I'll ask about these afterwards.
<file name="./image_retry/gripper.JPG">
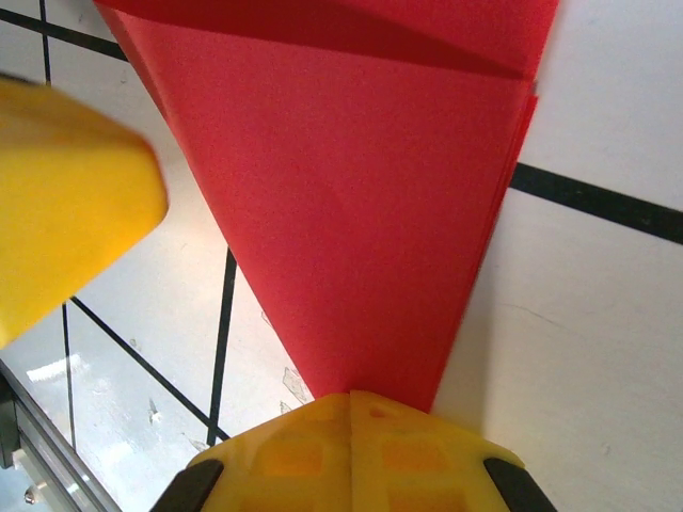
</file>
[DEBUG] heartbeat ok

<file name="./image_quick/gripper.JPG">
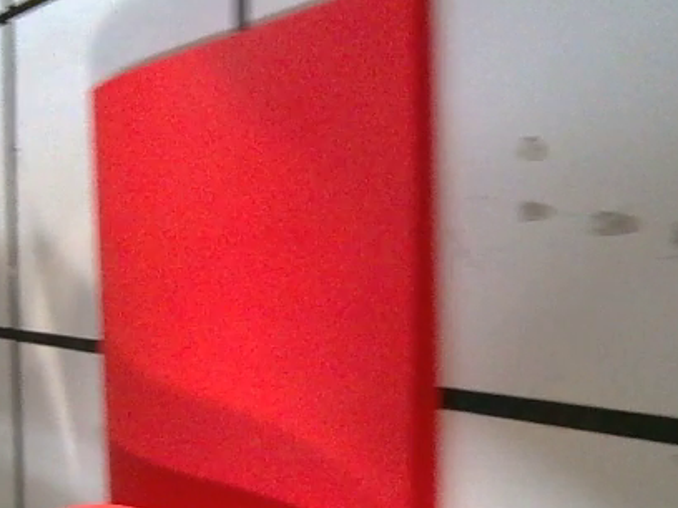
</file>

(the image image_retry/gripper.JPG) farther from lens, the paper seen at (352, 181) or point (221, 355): point (221, 355)
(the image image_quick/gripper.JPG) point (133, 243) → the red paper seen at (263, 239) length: 0.044 m
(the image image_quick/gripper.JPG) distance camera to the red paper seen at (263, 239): 0.139 m
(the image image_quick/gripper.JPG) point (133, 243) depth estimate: 0.164 m
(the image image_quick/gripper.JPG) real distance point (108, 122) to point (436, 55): 0.092 m
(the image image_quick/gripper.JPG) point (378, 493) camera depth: 0.121 m
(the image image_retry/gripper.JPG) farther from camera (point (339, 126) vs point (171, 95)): point (171, 95)
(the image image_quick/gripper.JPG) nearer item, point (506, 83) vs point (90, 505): point (506, 83)
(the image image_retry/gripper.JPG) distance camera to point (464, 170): 0.066 m
